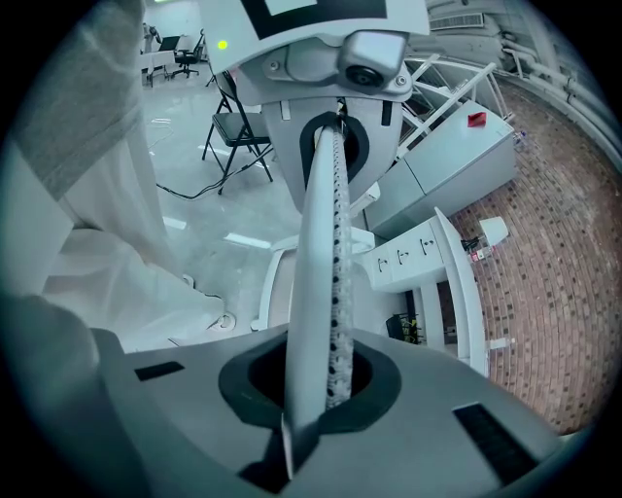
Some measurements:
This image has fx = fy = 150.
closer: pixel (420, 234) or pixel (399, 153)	pixel (420, 234)
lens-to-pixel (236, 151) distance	111.0cm
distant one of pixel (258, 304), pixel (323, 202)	pixel (258, 304)
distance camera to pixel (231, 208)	90.9cm
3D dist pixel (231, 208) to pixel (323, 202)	104.2cm
